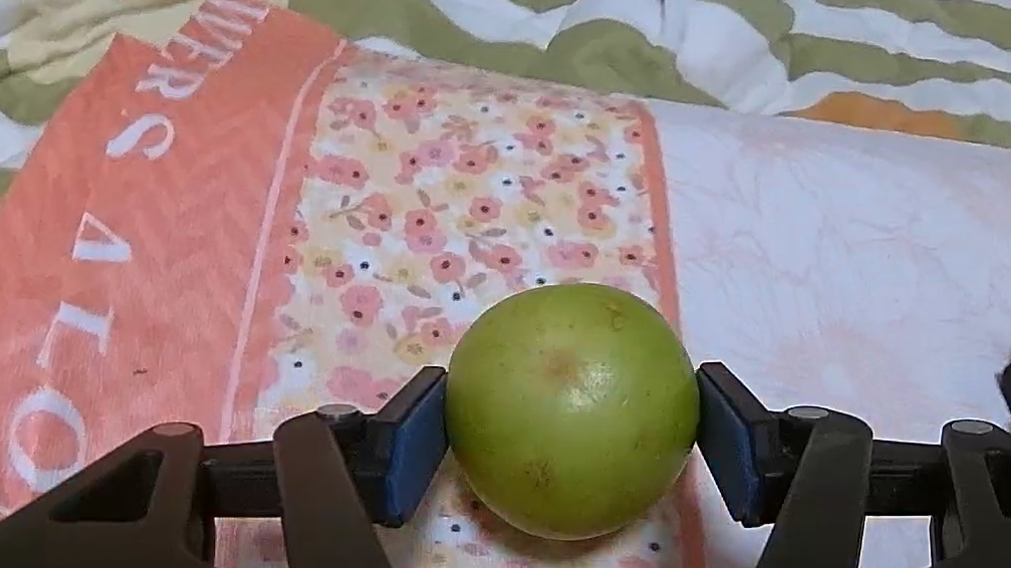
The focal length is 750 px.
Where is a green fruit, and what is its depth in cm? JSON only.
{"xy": [572, 389], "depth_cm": 12.4}
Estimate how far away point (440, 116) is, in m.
0.229
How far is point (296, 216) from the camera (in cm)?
19.5
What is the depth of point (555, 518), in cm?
12.6
